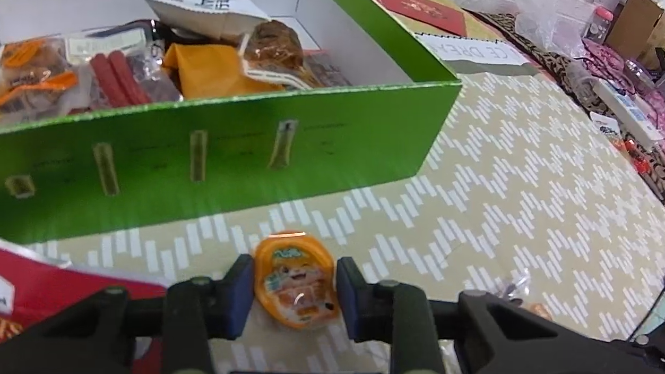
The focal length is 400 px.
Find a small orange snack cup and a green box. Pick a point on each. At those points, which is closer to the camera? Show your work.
Small orange snack cup: at (293, 281), depth ~ 14.8 cm
Green box: at (372, 133), depth ~ 18.2 cm
Compare the depths: 14.8 < 18.2
Closer to the camera: small orange snack cup
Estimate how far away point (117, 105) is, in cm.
18.7
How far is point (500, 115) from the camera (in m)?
0.309
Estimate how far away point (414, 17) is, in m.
0.423
